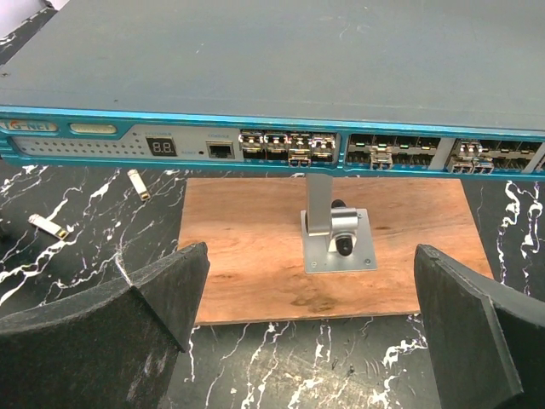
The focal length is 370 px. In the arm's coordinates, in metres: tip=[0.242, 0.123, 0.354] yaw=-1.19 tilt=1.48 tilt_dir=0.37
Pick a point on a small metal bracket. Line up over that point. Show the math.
Small metal bracket: at (338, 246)
Spot straight below the gripper: (295, 389)
Offset right in the image ~ 0.050 m
Offset up in the image ~ 0.160 m
Image right, in the arm's axes = (cos(yaw), sin(yaw)) = (cos(-1.19), sin(-1.19)) = (0.372, -0.928)
Image up, in the arm's axes = (-sin(yaw), cos(yaw)) = (0.928, 0.372)
Move = offset right * image right + offset up * image up = 0.050 * (0.372, -0.928) + 0.160 * (0.928, 0.372) = (0.167, 0.013) m
New position = tip + move = (0.242, 0.123) + (0.167, 0.013) = (0.409, 0.136) m
Length of the move = sqrt(0.167**2 + 0.013**2) = 0.168 m
Lined up before the move (within 0.02 m)? 0.168 >= 0.02, so no
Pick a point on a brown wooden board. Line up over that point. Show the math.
Brown wooden board: at (240, 216)
Spot straight below the gripper: (295, 389)
Offset right in the image ~ -0.086 m
Offset up in the image ~ 0.224 m
Image right, in the arm's axes = (cos(yaw), sin(yaw)) = (cos(-1.19), sin(-1.19)) = (0.372, -0.928)
Image up, in the arm's axes = (-sin(yaw), cos(yaw)) = (0.928, 0.372)
Move = offset right * image right + offset up * image up = -0.086 * (0.372, -0.928) + 0.224 * (0.928, 0.372) = (0.176, 0.163) m
New position = tip + move = (0.242, 0.123) + (0.176, 0.163) = (0.418, 0.286) m
Length of the move = sqrt(0.176**2 + 0.163**2) = 0.240 m
Lined up before the move (within 0.02 m)? 0.240 >= 0.02, so no
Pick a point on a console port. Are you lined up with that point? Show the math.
Console port: at (220, 148)
Spot straight below the gripper: (295, 389)
Offset right in the image ~ -0.053 m
Offset up in the image ~ 0.092 m
Image right, in the arm's axes = (cos(yaw), sin(yaw)) = (cos(-1.19), sin(-1.19)) = (0.372, -0.928)
Image up, in the arm's axes = (-sin(yaw), cos(yaw)) = (0.928, 0.372)
Move = offset right * image right + offset up * image up = -0.053 * (0.372, -0.928) + 0.092 * (0.928, 0.372) = (0.066, 0.083) m
New position = tip + move = (0.242, 0.123) + (0.066, 0.083) = (0.308, 0.206) m
Length of the move = sqrt(0.066**2 + 0.083**2) = 0.106 m
Lined up (within 0.02 m)? 0.106 >= 0.02, so no
